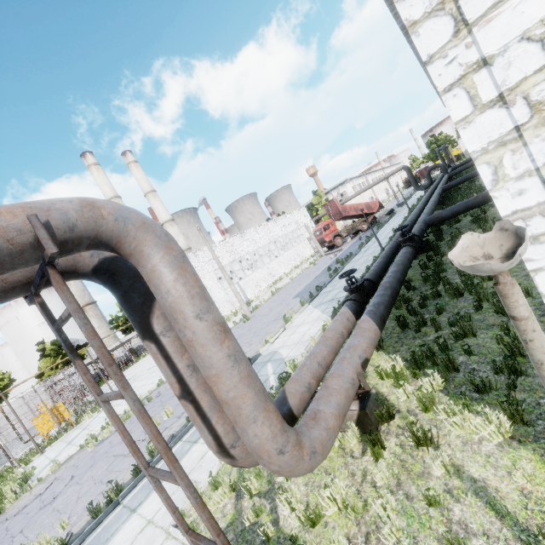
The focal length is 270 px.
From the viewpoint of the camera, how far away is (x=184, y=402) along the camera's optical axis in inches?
158

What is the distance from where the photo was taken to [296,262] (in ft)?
134

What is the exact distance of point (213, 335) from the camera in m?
3.29

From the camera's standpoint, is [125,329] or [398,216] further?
[125,329]

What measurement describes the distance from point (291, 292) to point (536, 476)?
20.1m

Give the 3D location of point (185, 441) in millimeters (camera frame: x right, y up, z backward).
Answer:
(-2745, -5316, -8570)

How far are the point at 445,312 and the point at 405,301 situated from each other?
68.9 inches

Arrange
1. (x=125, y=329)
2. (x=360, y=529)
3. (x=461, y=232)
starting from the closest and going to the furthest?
1. (x=360, y=529)
2. (x=461, y=232)
3. (x=125, y=329)

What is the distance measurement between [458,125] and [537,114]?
44 cm

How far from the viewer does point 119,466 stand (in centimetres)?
944

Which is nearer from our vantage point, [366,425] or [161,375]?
[366,425]

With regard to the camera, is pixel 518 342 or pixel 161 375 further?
pixel 161 375

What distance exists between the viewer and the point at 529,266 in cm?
214

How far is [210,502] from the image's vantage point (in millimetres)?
5324

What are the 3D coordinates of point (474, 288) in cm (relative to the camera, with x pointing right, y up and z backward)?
(537, -42, -724)

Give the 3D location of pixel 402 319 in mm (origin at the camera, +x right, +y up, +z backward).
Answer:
(3712, -1351, -7789)

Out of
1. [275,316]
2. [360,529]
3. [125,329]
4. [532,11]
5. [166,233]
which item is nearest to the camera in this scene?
[532,11]

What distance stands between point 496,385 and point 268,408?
3.81 metres

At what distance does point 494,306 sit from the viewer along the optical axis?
6.18 metres

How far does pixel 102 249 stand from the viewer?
3072mm

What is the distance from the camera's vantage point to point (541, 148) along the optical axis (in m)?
1.88

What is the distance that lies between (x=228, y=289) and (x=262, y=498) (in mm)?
25699

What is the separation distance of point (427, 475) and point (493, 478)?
785 mm
